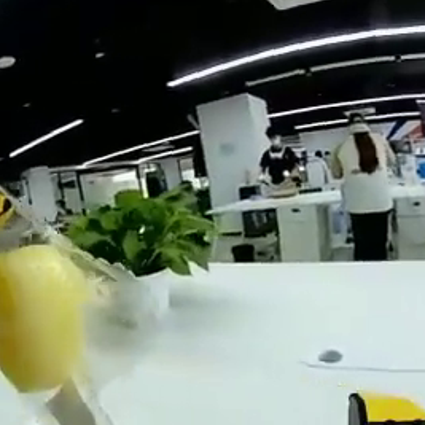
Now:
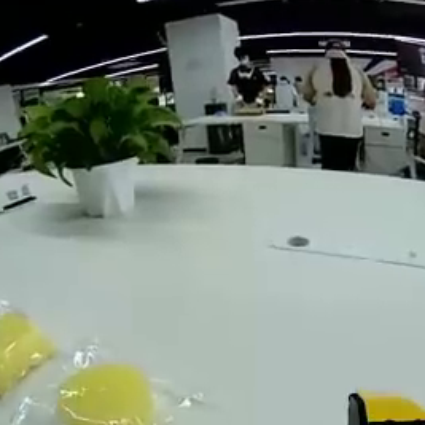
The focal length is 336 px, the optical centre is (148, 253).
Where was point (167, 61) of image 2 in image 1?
[200, 144]
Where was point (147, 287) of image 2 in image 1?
[178, 413]
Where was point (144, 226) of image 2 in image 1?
[178, 341]
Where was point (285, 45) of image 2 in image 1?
[312, 119]
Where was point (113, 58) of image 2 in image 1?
[148, 141]
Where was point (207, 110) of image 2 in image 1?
[241, 194]
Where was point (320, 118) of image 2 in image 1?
[350, 196]
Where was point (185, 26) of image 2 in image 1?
[216, 108]
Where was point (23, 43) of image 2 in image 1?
[59, 127]
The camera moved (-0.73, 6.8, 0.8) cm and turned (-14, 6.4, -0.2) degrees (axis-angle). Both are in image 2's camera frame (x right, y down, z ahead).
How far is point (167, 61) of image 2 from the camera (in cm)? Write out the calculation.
Match in image 1: (200, 144)
Lens distortion: too large to triangulate
Estimated depth ~ 555.5 cm
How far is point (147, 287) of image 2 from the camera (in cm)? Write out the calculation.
Match in image 1: (178, 413)
Lens distortion: too large to triangulate
Estimated depth ~ 48.3 cm
